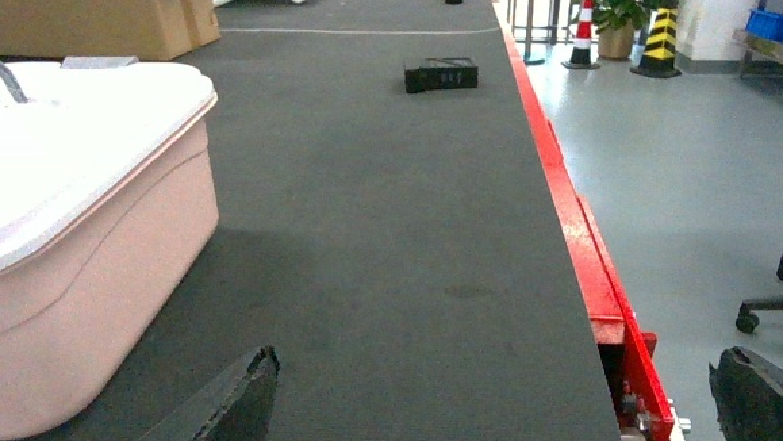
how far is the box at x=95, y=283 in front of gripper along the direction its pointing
0.198 meters.
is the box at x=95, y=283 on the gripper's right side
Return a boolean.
False
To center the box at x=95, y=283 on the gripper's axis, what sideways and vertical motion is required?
Left 0.229 meters, down 0.122 meters.
